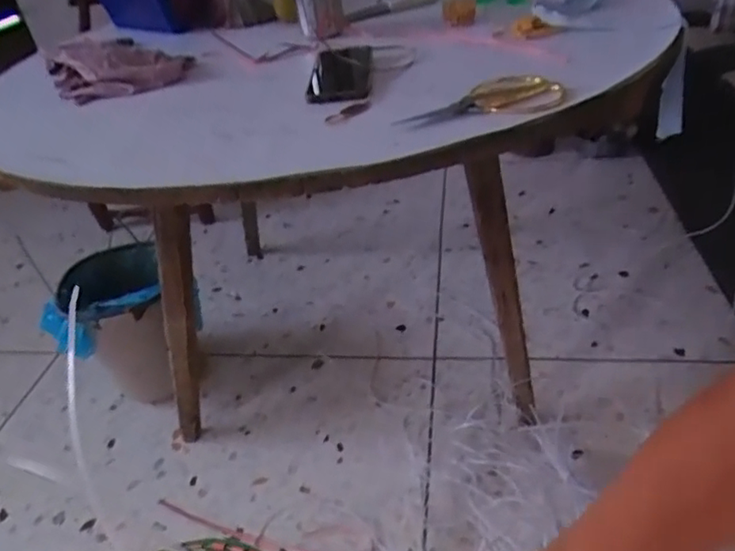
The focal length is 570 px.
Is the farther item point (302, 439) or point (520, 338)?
point (302, 439)

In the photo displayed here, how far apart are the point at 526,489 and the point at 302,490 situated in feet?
1.211

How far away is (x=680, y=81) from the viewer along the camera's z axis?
752 millimetres

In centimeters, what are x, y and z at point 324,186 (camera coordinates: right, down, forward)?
(-4.0, -8.4, 53.9)

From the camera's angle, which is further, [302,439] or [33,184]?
[302,439]

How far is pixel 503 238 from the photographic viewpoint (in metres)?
0.858

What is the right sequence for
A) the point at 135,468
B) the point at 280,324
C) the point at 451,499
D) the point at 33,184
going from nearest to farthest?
the point at 33,184 < the point at 451,499 < the point at 135,468 < the point at 280,324

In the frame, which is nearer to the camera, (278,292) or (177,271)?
(177,271)

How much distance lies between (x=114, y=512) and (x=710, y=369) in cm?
110.8

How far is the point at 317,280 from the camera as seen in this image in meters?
1.473

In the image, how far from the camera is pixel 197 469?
40.96 inches

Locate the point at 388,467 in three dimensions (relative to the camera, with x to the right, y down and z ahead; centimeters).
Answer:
(3.6, 33.1, 99.0)

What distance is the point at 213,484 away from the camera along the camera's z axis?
1.015m

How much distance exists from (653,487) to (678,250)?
47.13 inches

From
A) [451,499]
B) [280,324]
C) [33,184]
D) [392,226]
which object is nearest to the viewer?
[33,184]

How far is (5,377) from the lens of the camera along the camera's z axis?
1301 millimetres

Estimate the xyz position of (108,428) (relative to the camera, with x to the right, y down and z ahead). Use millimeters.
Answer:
(-541, 319, 1197)

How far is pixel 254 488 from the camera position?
99.6 cm

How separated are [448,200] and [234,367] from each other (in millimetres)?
763

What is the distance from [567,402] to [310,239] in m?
0.911

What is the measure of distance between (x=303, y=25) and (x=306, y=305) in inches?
24.94

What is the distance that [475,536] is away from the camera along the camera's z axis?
0.845 meters

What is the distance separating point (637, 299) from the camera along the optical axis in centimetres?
121.6
